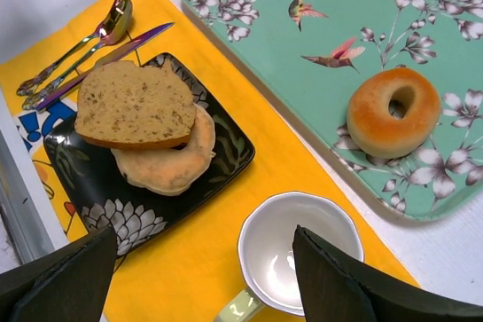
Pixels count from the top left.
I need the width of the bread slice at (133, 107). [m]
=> 0.111 meters
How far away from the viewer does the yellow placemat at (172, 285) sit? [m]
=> 0.348 meters
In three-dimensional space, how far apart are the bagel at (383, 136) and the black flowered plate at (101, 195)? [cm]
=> 30.0 centimeters
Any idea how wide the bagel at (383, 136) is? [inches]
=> 3.7 inches
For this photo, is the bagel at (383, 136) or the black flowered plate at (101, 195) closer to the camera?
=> The bagel
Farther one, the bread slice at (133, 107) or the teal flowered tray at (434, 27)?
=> The teal flowered tray
